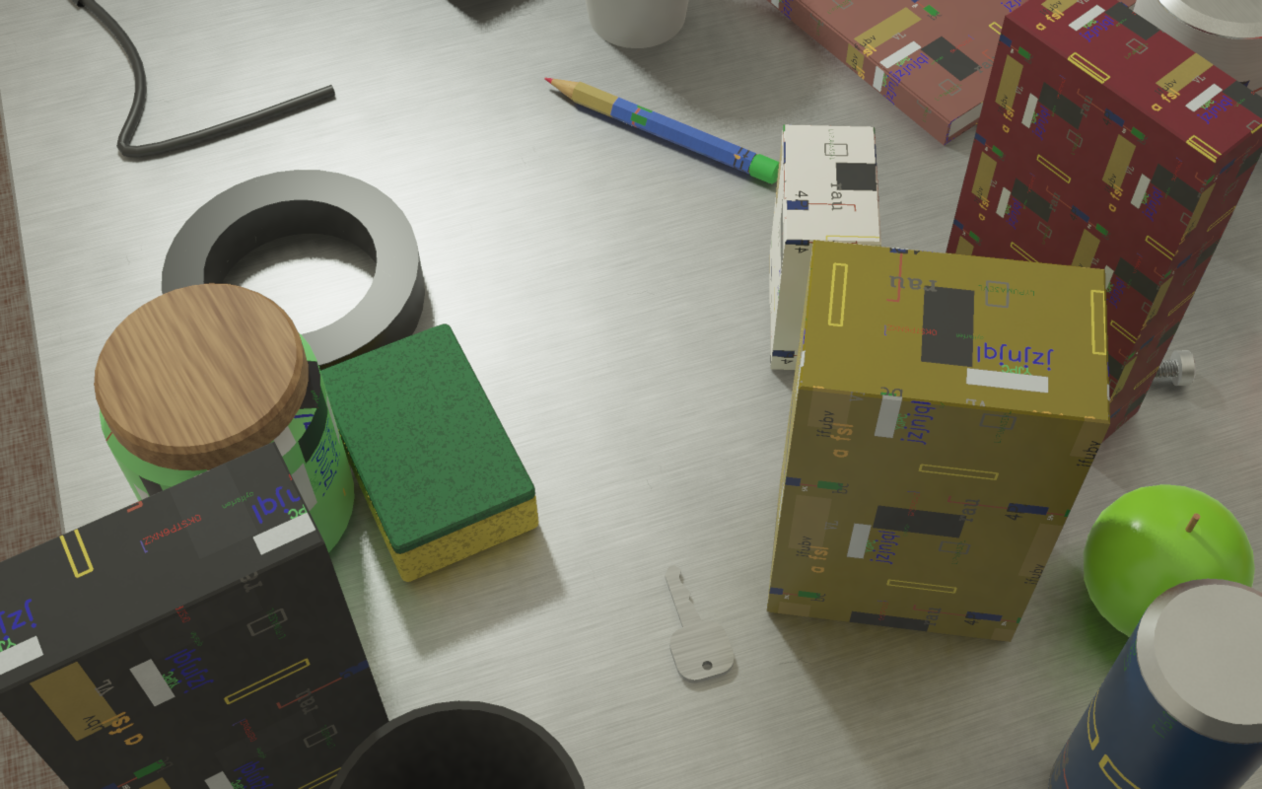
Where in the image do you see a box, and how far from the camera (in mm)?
[816,208], 621 mm

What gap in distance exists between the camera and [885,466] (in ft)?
1.708

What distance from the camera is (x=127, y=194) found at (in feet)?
2.447

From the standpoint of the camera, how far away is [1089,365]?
19.42 inches

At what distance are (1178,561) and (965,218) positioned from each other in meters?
0.157

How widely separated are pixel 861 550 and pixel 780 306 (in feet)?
0.404

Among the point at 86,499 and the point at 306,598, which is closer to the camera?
the point at 306,598

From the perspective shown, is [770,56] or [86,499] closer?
[86,499]

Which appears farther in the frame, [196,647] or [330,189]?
[330,189]

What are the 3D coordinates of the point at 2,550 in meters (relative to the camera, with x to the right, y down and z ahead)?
(-0.623, 0.155, 1.559)

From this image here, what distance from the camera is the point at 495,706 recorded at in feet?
1.667

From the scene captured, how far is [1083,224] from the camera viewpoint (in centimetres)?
57.5

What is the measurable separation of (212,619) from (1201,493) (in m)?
0.366

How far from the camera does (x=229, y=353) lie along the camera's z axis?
22.22 inches

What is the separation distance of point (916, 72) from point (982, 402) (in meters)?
0.322

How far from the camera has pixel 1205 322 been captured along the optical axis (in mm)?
699

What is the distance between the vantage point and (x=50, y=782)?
1.427 meters

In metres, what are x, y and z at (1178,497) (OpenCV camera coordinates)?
(0.205, 0.038, 0.588)
